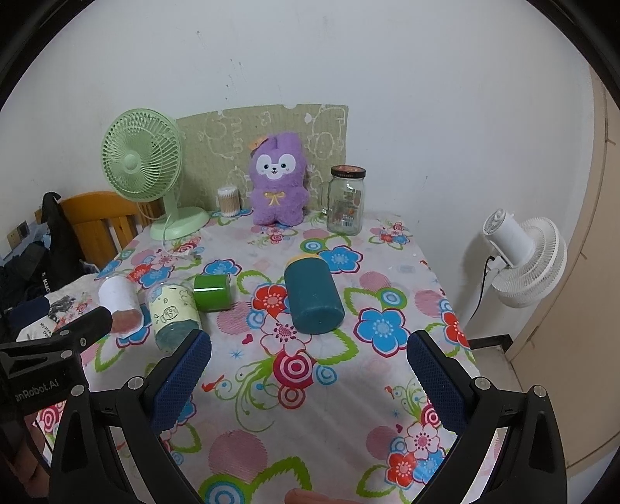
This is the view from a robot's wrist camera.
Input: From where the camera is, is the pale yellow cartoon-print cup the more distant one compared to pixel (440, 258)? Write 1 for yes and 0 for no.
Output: 0
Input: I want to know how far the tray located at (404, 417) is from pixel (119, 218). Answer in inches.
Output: no tray in view
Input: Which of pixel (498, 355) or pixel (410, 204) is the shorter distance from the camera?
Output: pixel (410, 204)
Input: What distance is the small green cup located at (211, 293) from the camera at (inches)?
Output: 12.0
